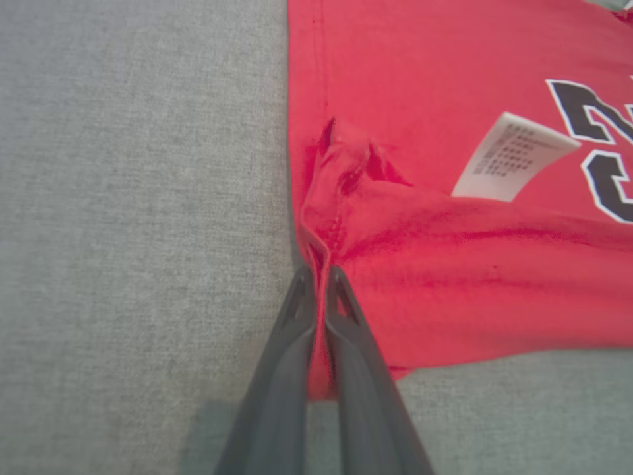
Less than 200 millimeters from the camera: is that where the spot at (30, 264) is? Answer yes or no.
yes
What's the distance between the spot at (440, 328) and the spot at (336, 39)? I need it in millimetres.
137
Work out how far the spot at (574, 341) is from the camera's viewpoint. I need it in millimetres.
116
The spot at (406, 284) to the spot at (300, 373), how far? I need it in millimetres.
55
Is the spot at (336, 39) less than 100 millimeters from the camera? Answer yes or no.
no
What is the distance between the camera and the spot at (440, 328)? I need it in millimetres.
106
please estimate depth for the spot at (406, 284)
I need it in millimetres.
109
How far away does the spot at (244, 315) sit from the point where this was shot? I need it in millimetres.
102
